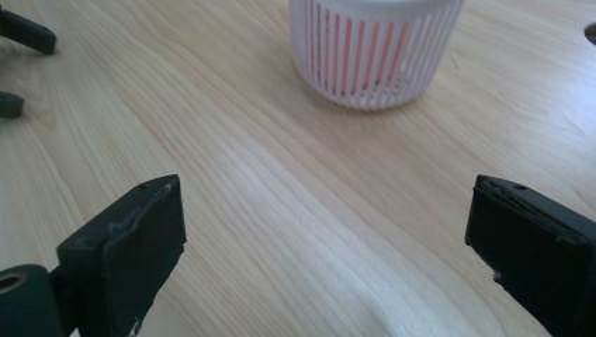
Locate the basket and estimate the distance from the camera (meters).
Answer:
(376, 48), 0.177 meters

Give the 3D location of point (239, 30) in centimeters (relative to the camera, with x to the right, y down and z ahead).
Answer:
(-5.7, -13.8, 30.2)

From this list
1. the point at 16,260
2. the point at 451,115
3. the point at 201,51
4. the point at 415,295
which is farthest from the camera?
the point at 201,51

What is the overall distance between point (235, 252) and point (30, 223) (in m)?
0.137

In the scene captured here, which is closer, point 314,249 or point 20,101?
point 314,249

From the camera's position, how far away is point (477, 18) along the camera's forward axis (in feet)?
0.969

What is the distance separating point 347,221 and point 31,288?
0.507 feet

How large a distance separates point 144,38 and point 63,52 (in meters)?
0.077

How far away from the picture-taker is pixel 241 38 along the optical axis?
0.965 feet

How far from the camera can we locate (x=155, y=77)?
26.7cm

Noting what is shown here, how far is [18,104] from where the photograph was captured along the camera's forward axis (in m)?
0.237

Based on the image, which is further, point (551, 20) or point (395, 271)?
point (551, 20)

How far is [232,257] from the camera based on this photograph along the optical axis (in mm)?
176

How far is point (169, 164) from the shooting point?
0.214 metres

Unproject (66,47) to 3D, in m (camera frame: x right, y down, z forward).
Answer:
(-0.229, -0.122, 0.302)

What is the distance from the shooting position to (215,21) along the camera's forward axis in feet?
1.026

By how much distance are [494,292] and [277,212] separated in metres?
0.125

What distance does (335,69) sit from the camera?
203mm
